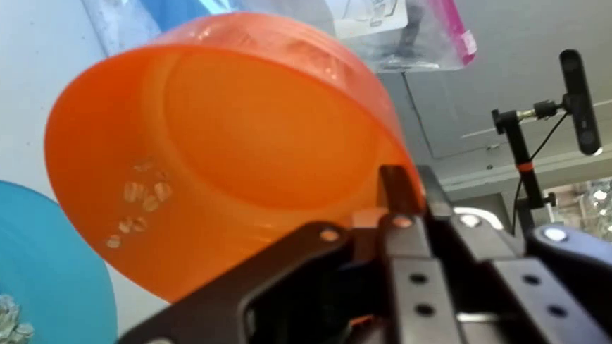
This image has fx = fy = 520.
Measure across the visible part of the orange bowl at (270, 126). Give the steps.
True size ≈ 10.6 cm
Opposite edges: (62, 207), (383, 88)
Size in the image = √((383 - 62)² + (207 - 88)²) = 342 px
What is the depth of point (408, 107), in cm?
150.1
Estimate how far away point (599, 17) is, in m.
1.293
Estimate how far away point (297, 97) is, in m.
0.177
